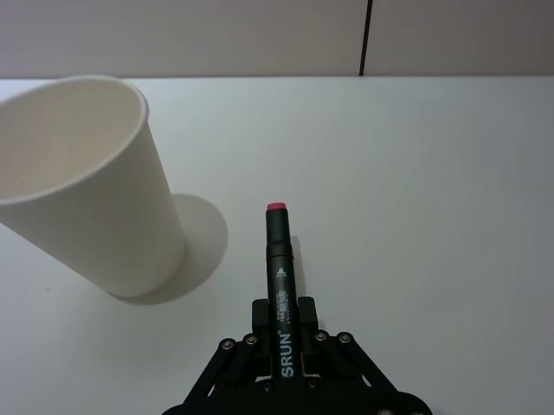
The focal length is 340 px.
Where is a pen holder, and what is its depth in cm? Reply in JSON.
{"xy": [87, 181], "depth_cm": 14.5}
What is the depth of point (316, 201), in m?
0.27
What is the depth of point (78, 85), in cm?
18.6
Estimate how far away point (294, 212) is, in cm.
26.2
